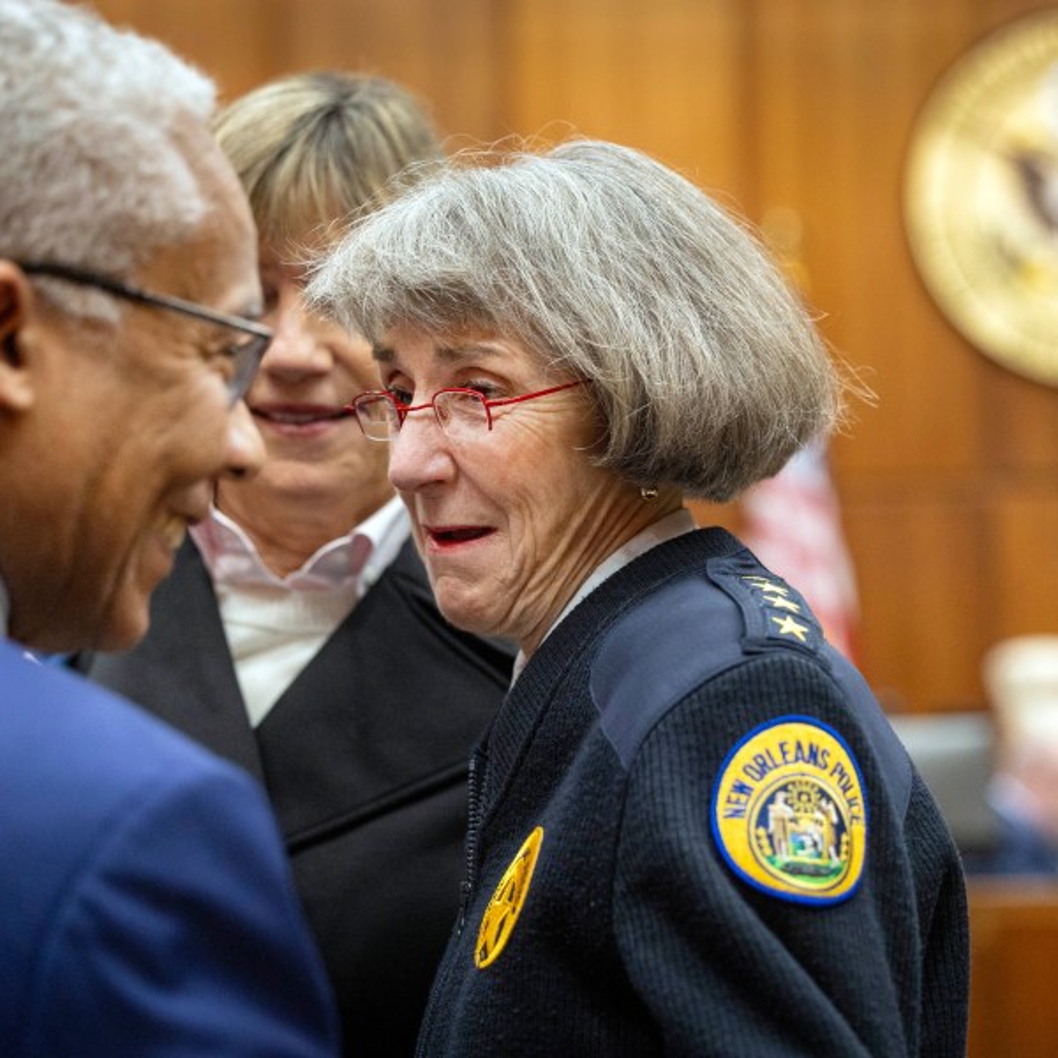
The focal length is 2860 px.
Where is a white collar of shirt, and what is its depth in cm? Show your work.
Position in the image: (320, 568)
Edges: (203, 559), (399, 549)
Apparent size = sqrt((399 - 203)**2 + (559 - 549)**2) = 196 px
Real size ~ 12.0 cm
Depth = focal length * real size / apparent size = 2860 * 12.0 / 196 = 175.1 cm
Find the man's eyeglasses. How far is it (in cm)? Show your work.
Position in the image: (170, 304)
Edges: (16, 261), (263, 357)
Apparent size = sqrt((263 - 16)**2 + (357 - 261)**2) = 265 px
Real size ~ 11.5 cm
Depth = focal length * real size / apparent size = 2860 * 11.5 / 265 = 124.1 cm
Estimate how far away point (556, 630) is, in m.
1.453
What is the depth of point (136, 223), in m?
1.162
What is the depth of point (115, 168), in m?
1.149
